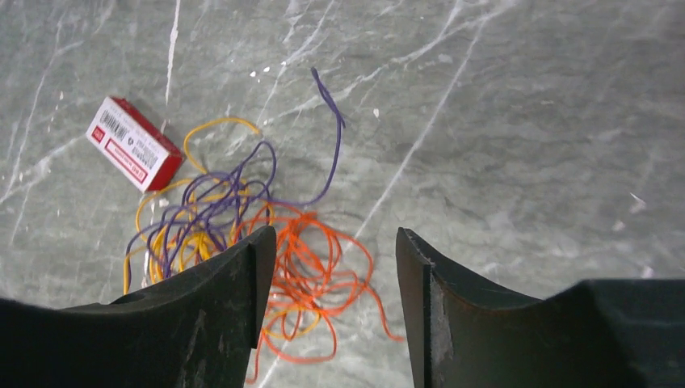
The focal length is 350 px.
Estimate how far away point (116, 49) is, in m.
0.27
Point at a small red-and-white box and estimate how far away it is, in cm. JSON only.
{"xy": [129, 141], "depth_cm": 25.6}
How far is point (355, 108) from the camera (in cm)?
23.6
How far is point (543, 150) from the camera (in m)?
0.21
